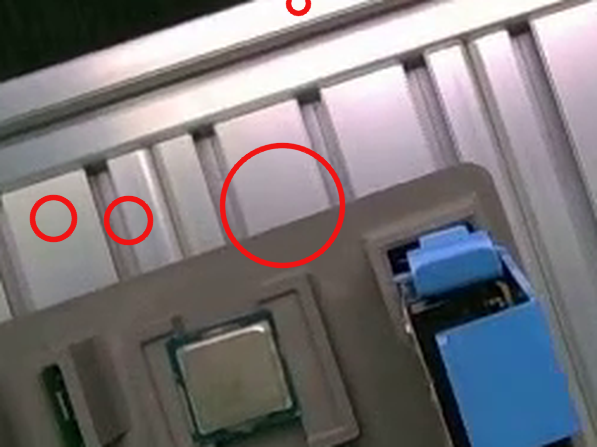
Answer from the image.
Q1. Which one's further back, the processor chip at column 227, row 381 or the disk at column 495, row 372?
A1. The processor chip.

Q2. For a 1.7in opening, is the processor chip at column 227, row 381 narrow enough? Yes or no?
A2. Yes

